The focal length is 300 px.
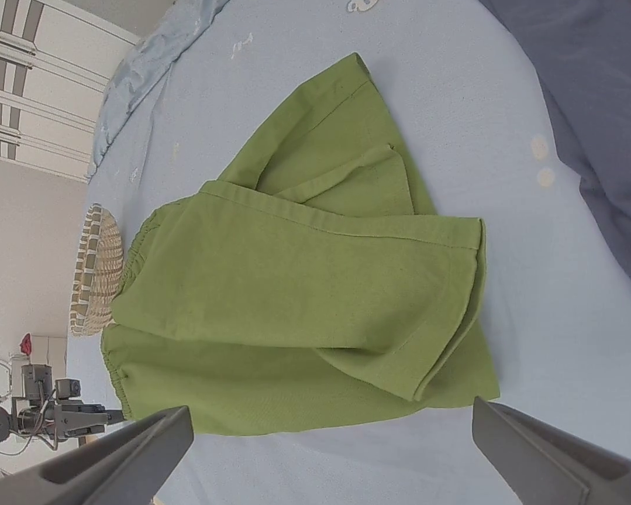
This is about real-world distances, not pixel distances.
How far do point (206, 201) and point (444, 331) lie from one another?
0.242m

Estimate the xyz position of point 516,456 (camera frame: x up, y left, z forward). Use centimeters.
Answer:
(-5.3, -5.2, 5.9)

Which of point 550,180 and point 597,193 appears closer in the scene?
point 597,193

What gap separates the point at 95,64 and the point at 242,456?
67.10 inches

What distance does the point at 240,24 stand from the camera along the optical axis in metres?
0.432

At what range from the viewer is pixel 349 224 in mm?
197

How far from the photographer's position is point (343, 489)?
178 millimetres

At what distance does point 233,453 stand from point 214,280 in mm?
169

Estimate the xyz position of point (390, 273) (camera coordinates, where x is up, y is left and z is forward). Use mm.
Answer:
(-12, -42, 166)

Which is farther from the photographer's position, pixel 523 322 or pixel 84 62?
pixel 84 62

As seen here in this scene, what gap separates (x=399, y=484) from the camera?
0.511 feet

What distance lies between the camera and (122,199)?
65.3 centimetres

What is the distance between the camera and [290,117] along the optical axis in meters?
0.245

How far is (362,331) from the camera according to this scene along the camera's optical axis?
0.169m

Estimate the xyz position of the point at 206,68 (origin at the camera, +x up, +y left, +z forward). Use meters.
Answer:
(0.327, 0.195, 0.474)

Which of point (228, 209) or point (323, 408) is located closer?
point (323, 408)

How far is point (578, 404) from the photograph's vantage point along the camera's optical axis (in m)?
0.108

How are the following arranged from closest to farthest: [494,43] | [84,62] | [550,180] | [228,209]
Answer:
[550,180]
[494,43]
[228,209]
[84,62]

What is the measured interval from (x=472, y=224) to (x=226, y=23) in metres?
0.589

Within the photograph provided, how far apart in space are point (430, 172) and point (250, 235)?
0.496 ft

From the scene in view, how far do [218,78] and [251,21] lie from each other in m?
0.105

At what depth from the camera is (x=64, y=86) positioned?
1175 millimetres

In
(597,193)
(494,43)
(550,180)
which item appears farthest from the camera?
(494,43)
